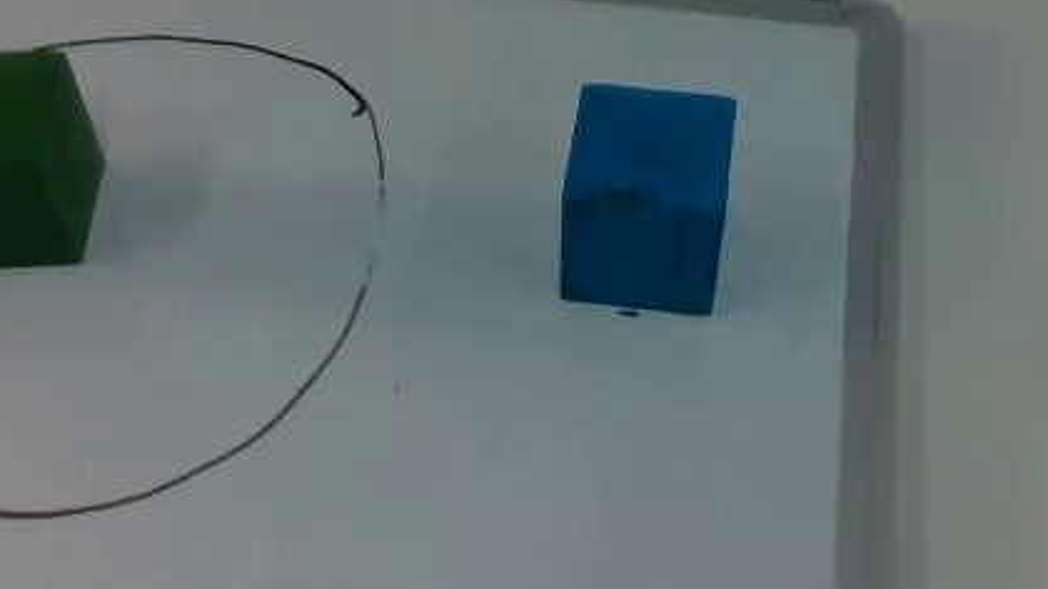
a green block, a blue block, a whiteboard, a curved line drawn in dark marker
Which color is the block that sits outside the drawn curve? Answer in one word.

Blue

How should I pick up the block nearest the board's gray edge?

Grip it gently on two opposite sides and lift it straight up.

I'm curious how long the blue cube @ (647, 195) is. (Unit: cm) Leave out the unit.

7.1

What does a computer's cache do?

It keeps frequently used data close at hand so it can be reached faster.

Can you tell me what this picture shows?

Two colored blocks rest on a white board with a gray border, and a dark curved line is drawn around part of the board.

